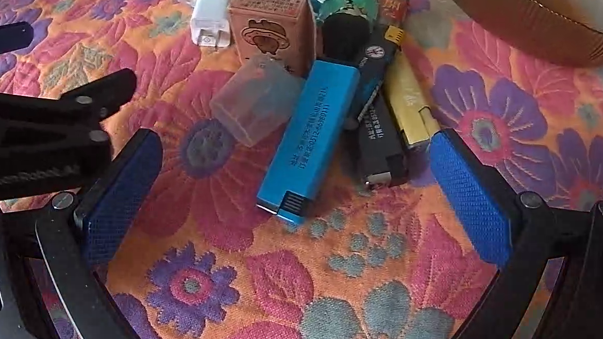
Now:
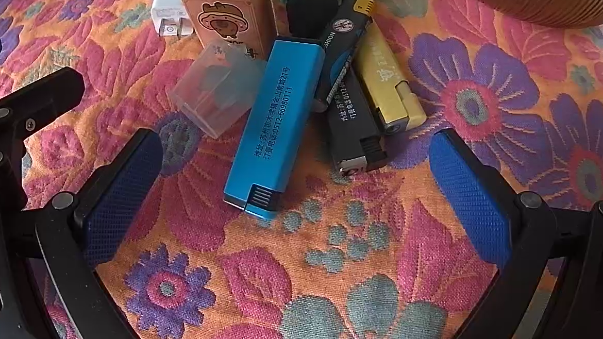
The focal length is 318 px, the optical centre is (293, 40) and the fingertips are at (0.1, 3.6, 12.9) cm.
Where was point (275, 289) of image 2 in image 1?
[298, 290]
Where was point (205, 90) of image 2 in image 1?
[245, 101]
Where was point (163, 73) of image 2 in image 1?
[198, 81]
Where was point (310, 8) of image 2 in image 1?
[346, 33]
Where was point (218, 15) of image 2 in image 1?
[262, 31]
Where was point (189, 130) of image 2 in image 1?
[223, 137]
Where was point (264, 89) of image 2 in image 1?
[302, 105]
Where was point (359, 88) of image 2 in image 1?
[386, 110]
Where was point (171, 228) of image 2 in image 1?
[200, 228]
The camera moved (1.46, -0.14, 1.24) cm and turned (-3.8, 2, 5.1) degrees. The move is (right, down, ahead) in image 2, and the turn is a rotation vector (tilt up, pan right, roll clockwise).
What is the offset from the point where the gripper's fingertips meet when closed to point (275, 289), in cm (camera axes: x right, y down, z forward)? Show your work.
Same point in image 1: (298, 290)
Lens distortion: large, but it has little effect on this depth
With the camera's turn undone = (298, 290) rotated by (3.8, -2, -5.1) degrees = (307, 256)
Disparity in y = 256 − 289 = -33 px
Pixels from centre = 256 − 40 = 216 px
Depth = (focal length × move down − pixels from centre × move ahead) ÷ disparity = (318 × (-0.14) − 216 × 1.24) ÷ (-33) = (-44.52 − 267.84) ÷ (-33) = -312.36 ÷ (-33) = 9.5 cm
Right of the camera ≈ -0.7 cm
Down from the camera ≈ 9.7 cm
From the fingertips = (right, down, depth) − fingertips = (-0.7, 9.7, 9.5) − (0.1, 3.6, 12.9) = (-0.8, 6.1, -3.4) cm
Is that point where the fingertips would close? no
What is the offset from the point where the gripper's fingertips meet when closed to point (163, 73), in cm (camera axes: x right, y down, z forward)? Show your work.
Same point in image 1: (198, 81)
Lens distortion: too large to triangulate
Depth by eye ≈ 18.4 cm
Right of the camera ≈ -8.0 cm
Down from the camera ≈ 2.1 cm
From the fingertips = (right, down, depth) − fingertips = (-8.0, 2.1, 18.4) − (0.1, 3.6, 12.9) = (-8.1, -1.5, 5.5) cm
Is that point where the fingertips would close? no
